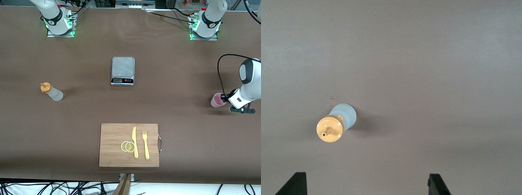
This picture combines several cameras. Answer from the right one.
lateral correction for the bottle at [336, 123] (cm) = left by 7.9
the bottle at [336, 123] forward distance from tips along the gripper's pointing direction (cm) = 25.3
